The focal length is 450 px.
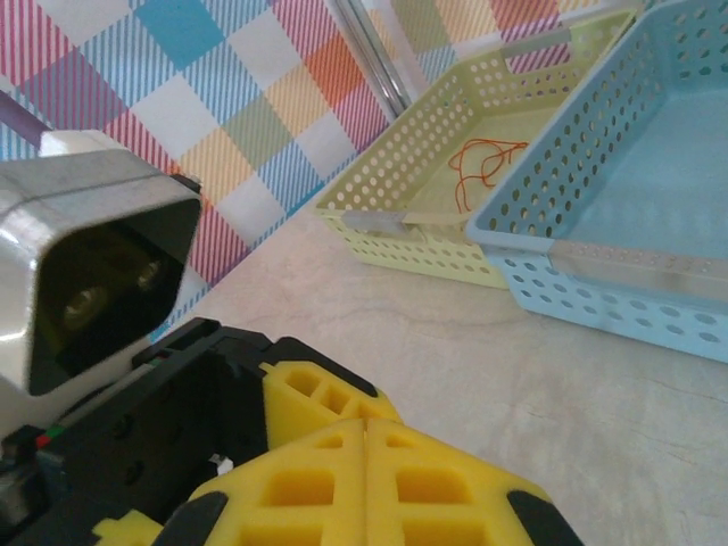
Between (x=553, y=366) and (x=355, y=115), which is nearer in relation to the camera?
(x=553, y=366)

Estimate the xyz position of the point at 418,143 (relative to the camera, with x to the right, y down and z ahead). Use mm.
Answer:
(69, -153, 522)

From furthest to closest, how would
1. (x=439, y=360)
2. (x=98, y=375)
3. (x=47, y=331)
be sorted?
(x=439, y=360) > (x=98, y=375) > (x=47, y=331)

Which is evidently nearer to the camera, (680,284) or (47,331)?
(47,331)

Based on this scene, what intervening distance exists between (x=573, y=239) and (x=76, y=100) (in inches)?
23.90

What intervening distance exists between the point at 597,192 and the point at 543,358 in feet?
0.524

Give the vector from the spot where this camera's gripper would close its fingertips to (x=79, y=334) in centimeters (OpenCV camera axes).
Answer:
(-6.2, -2.2, 0.4)

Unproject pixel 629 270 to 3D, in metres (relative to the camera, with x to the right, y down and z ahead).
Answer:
(0.122, -0.002, 0.199)

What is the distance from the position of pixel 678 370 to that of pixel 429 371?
0.496 feet

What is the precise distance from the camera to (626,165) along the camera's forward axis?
0.369 metres

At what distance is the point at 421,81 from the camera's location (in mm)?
748

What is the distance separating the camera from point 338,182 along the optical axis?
46.2cm

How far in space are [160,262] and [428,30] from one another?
2.211 ft

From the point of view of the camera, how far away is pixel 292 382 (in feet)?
0.469

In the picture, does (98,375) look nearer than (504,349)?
Yes

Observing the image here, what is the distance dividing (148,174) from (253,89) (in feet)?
2.142

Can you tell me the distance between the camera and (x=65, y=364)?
98 mm

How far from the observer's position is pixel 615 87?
1.167ft

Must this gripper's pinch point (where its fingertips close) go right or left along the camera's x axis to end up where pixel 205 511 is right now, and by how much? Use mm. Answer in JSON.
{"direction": "left", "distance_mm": 22}

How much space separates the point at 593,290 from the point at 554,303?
0.130 ft

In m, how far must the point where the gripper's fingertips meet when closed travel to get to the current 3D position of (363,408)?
0.046

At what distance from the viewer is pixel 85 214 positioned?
0.266ft

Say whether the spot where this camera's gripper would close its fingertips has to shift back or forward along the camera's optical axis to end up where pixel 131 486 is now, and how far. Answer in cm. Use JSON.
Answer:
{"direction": "forward", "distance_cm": 2.6}

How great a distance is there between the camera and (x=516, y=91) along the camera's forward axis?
20.43 inches

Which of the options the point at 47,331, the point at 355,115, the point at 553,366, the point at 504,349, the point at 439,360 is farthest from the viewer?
the point at 355,115

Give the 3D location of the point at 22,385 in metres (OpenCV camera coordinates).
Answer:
(-0.069, 0.023, 0.091)

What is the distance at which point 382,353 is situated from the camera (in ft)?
1.203
